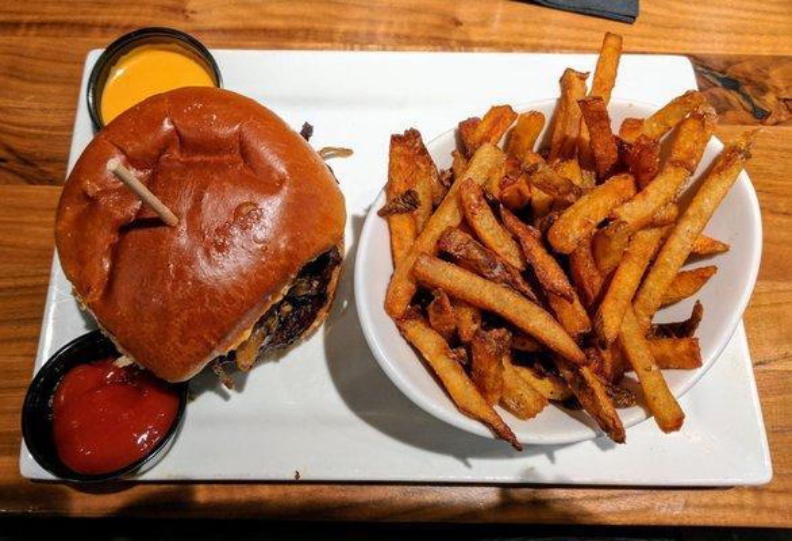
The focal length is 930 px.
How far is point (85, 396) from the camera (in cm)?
37.4
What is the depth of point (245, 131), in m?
0.361
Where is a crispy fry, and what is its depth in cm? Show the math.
Location: (691, 226)
Endpoints: (637, 317), (749, 131)
Size in pixels = √((749 − 637)² + (317 − 131)²) = 217 px
Physical size ≈ 7.8 cm
Distance = focal length × physical size / size in pixels = 930 × 7.8 / 217 = 33.4 cm
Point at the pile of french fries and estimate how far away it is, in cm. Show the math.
Location: (558, 253)
Endpoints: (441, 379), (700, 95)
Size in pixels = √((700 − 441)² + (379 − 95)²) = 384 px
Physical size ≈ 13.9 cm
Distance = focal length × physical size / size in pixels = 930 × 13.9 / 384 = 33.7 cm
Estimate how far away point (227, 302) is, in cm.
34.5
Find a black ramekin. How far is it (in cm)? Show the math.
Location: (45, 411)
Endpoints: (33, 379), (156, 463)
Size in pixels = √((156 − 33)² + (463 − 379)²) = 149 px
Physical size ≈ 6.0 cm
Distance = focal length × physical size / size in pixels = 930 × 6.0 / 149 = 37.4 cm
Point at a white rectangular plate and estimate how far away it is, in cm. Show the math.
Location: (339, 364)
Endpoints: (69, 164), (766, 456)
Size in pixels = √((766 − 69)² + (456 − 164)²) = 756 px
Physical size ≈ 32.2 cm
Distance = focal length × physical size / size in pixels = 930 × 32.2 / 756 = 39.6 cm
